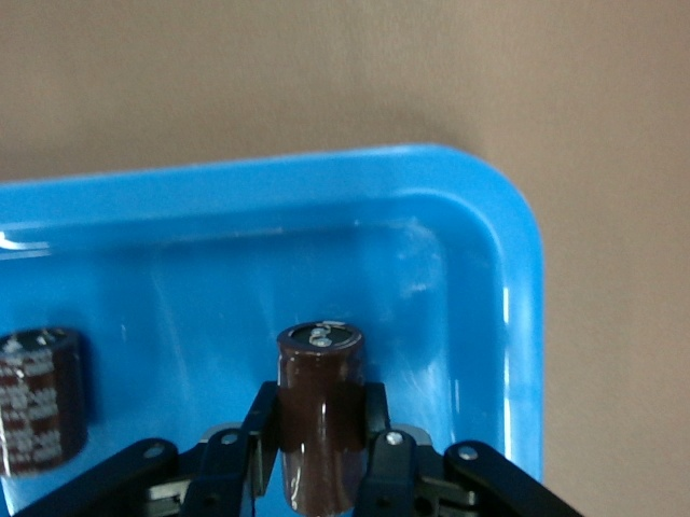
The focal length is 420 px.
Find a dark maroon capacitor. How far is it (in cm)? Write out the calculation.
Pixel: (41, 395)
Edges: (43, 329), (43, 470)
Size in pixels = 470 - 329 = 141 px
Real size ≈ 5.0 cm
Depth = focal length × real size / size in pixels = 420 × 5.0 / 141 = 14.9 cm
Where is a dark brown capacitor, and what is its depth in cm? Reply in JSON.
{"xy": [321, 354], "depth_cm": 13.0}
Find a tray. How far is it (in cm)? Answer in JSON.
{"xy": [180, 266], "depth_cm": 15.6}
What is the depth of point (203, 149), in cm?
14.9
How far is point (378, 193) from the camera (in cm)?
11.7
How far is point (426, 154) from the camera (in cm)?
11.4
